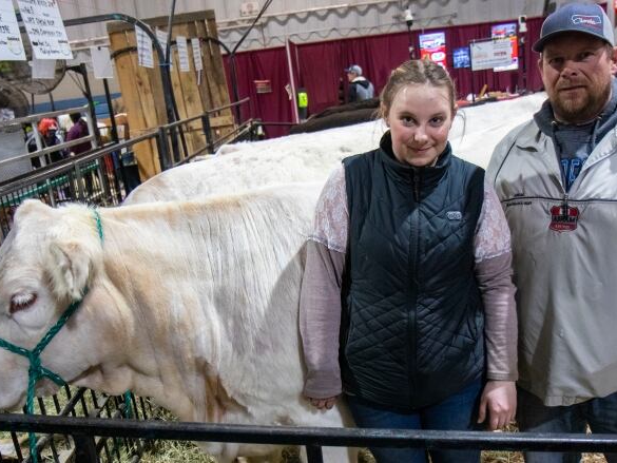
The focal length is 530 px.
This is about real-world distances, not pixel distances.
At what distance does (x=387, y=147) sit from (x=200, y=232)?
2.78 ft

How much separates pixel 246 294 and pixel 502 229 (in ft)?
3.24

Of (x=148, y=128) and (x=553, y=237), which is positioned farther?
(x=148, y=128)

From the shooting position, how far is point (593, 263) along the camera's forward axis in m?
1.65

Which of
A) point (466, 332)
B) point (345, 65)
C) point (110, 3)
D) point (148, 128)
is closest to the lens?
point (466, 332)

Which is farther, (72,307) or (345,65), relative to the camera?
(345,65)

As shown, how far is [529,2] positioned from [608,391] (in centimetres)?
2034

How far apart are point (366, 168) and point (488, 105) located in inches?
169

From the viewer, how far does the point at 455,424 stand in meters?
1.73

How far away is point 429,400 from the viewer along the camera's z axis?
1688 mm

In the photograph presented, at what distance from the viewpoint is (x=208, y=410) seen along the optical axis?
2.22 meters

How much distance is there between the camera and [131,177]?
921 cm

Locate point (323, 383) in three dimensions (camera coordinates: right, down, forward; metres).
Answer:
(0.05, 0.50, 1.74)

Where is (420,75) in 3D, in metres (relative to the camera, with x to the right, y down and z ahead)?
(0.34, -0.47, 1.59)

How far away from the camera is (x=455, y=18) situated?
19328mm

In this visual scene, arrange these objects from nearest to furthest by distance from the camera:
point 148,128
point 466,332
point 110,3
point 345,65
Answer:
point 466,332, point 148,128, point 345,65, point 110,3

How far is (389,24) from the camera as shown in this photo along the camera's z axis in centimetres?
1979

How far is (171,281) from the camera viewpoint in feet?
6.65

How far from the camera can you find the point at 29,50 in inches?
270

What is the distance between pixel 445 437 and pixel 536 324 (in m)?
0.91

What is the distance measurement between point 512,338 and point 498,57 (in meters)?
8.33

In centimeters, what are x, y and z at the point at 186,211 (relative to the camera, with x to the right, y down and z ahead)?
(-50, -8, 215)

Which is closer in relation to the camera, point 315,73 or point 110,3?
point 315,73
